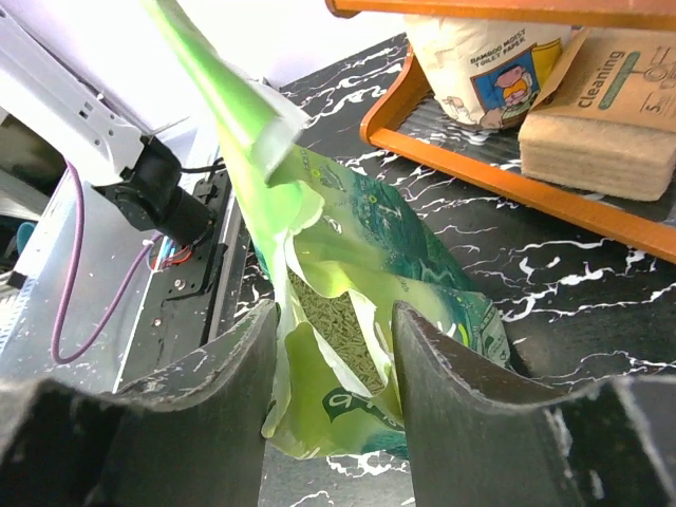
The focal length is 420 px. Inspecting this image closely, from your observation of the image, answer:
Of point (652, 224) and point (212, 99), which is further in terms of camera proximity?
point (652, 224)

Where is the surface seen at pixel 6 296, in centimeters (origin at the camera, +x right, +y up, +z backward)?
(-64.0, -7.3, -78.0)

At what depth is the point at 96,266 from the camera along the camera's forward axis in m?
0.663

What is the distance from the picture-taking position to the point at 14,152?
2.302 metres

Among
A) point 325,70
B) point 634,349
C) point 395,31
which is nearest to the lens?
point 634,349

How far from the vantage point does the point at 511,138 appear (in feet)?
1.280

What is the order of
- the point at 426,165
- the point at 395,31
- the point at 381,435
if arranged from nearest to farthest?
the point at 381,435
the point at 426,165
the point at 395,31

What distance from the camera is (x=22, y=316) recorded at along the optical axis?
710 mm

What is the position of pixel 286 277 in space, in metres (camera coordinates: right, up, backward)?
(-0.019, -0.007, -0.145)

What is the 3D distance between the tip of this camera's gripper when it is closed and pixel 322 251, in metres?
0.031

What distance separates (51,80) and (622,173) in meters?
0.465

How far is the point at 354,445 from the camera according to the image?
0.163 meters

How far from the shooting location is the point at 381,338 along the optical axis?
0.144m

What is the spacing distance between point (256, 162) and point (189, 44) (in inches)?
1.94

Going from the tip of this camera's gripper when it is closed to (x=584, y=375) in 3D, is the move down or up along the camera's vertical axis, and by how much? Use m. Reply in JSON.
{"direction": "down", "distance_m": 0.060}

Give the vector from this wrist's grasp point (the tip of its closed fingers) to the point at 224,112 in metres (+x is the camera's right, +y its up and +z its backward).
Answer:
(-0.042, 0.073, -0.004)

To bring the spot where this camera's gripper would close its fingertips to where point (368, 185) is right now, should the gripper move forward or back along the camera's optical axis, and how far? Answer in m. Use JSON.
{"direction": "forward", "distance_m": 0.111}

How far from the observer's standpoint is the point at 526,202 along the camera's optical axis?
0.338 m

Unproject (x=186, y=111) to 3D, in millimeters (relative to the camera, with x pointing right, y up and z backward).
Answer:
(-295, 277, -778)

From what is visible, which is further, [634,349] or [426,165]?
[426,165]

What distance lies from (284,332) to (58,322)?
61.1cm

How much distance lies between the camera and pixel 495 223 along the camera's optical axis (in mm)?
365

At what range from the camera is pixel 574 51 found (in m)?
0.302

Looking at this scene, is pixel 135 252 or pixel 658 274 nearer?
pixel 658 274

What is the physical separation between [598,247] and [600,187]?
4.5cm

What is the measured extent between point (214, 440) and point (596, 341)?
291mm

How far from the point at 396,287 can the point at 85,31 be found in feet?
2.443
